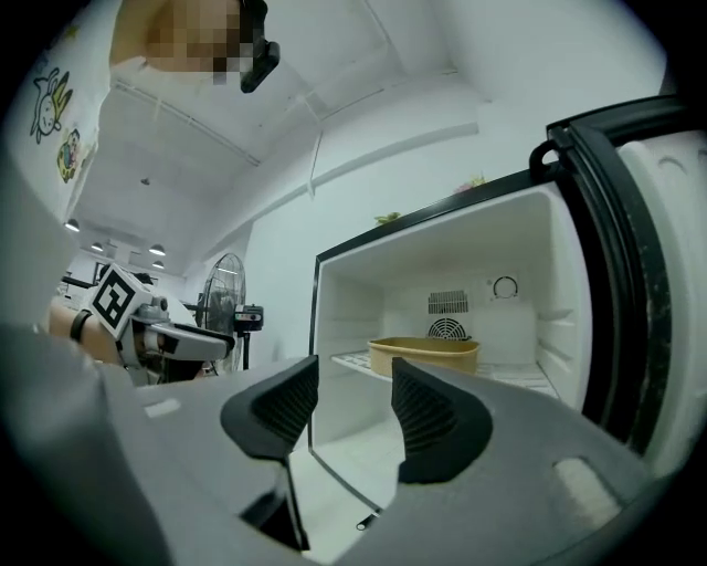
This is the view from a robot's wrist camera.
Query: How far is the surface at column 352, row 242 from where the picture was taken?
Result: 10.9 inches
Query: What's the camera depth reading for the surface at column 276, row 374?
Result: 3.0 inches
Query: Next: the surface at column 276, row 156 or the surface at column 471, row 247, which is closer to the camera?
Result: the surface at column 471, row 247
Query: What's the distance from my viewpoint to the surface at column 257, row 184?
Result: 74.5 inches
Query: Find out if the surface at column 370, row 411 is farther than 30 inches from the camera
True or false?
Result: false
Query: Can you measure the surface at column 471, row 247 to the surface at column 257, row 184?
Result: 99.3 inches
Query: Range to the surface at column 295, row 217?
Result: 51.1 inches
